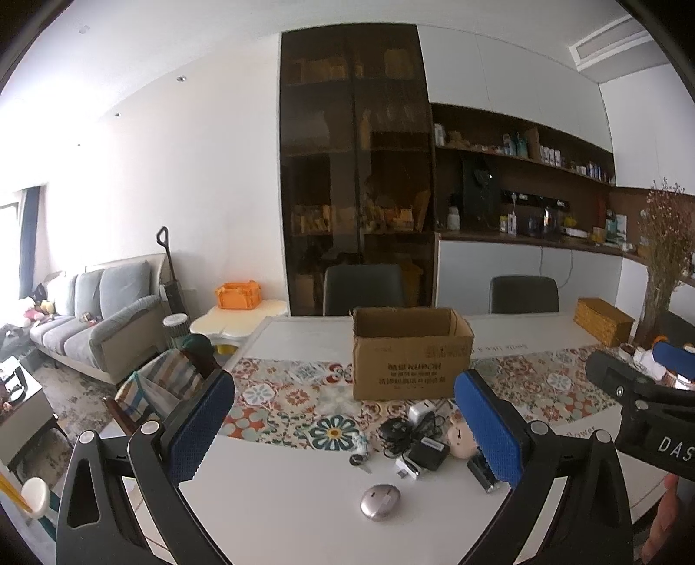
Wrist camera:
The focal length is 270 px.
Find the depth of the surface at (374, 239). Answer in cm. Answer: Around 148.0 cm.
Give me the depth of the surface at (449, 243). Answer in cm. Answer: 127.2 cm or so.
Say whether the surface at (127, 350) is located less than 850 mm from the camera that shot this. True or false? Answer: False
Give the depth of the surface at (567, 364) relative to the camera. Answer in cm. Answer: 53.5 cm.
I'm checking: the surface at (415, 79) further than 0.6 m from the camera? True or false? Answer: True
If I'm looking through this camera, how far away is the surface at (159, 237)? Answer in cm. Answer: Estimated at 157.8 cm.
